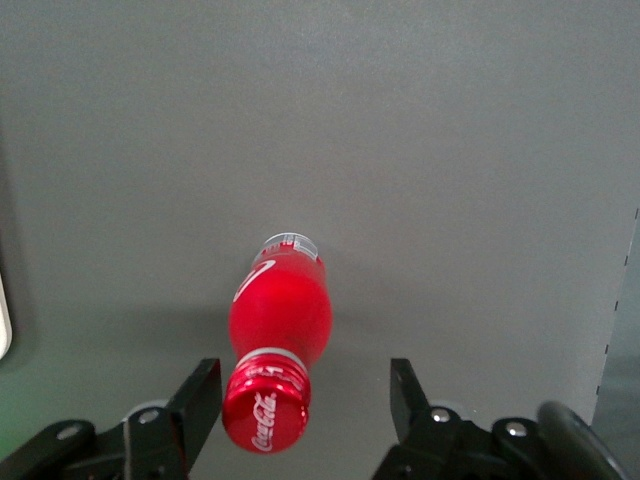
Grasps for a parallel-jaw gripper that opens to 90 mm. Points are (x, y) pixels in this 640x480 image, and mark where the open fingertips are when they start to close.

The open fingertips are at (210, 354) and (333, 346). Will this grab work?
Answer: Yes

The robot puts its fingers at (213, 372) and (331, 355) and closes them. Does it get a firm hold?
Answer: Yes

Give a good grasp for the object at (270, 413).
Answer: [[183, 337], [361, 373]]

